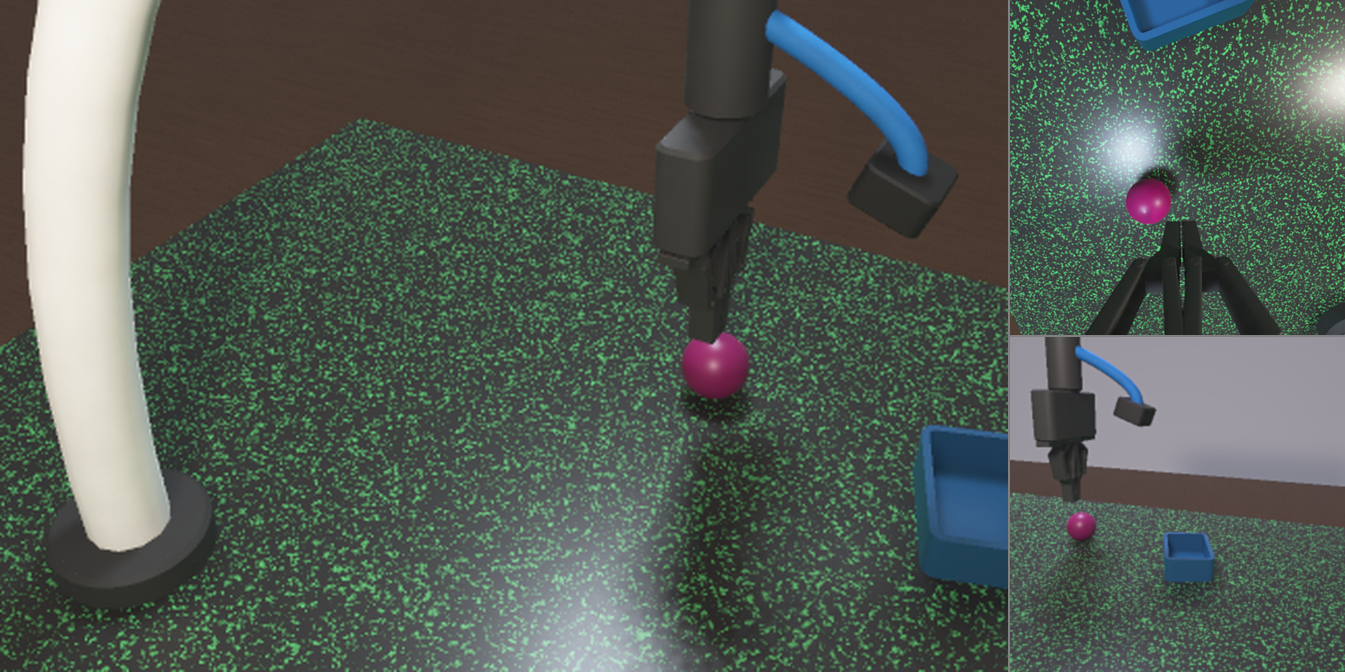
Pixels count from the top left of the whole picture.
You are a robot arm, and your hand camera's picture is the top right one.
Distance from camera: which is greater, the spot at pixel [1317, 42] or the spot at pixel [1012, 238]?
the spot at pixel [1012, 238]
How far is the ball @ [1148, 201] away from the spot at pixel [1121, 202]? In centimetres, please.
~6.0 centimeters
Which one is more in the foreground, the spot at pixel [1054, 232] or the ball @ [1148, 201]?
the ball @ [1148, 201]
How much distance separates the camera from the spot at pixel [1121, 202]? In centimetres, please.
~20.2 centimeters
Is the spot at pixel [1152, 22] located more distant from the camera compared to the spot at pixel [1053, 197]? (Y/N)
N
